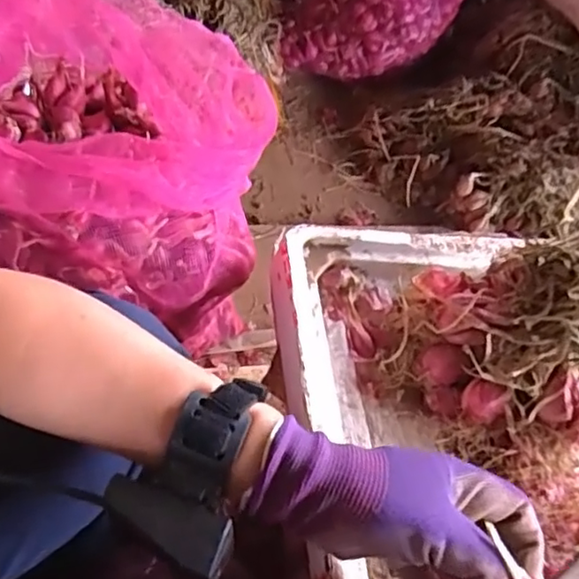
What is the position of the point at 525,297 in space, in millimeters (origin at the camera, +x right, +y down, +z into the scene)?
(157, 5, 449)

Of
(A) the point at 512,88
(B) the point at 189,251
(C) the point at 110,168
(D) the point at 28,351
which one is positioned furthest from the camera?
(A) the point at 512,88

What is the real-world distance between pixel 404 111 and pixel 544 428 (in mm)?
895

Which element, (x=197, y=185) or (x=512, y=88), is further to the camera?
(x=512, y=88)

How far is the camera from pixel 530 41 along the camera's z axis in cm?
124.2

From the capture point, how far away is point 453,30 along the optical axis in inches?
57.96

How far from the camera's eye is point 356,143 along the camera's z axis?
1.235 m

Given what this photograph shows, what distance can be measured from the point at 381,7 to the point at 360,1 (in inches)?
1.73

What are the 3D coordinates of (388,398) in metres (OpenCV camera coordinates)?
(0.072, 0.084, 0.487)

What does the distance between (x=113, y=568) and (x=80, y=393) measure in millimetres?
278

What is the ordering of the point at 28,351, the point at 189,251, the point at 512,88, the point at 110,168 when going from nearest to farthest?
the point at 28,351
the point at 110,168
the point at 189,251
the point at 512,88

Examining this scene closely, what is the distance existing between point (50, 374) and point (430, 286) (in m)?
0.307

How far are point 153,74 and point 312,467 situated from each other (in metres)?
0.427

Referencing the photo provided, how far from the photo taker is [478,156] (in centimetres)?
115.6

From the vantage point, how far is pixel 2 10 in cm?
51.8

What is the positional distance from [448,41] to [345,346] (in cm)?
119.1

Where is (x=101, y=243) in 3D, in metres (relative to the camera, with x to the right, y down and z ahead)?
(-0.160, -0.039, 0.481)

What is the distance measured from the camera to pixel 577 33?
125.3cm

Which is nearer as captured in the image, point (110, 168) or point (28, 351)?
point (28, 351)

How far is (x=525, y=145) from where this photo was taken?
116.9cm

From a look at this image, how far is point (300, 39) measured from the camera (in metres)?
1.279

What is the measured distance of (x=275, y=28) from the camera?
1.257 metres
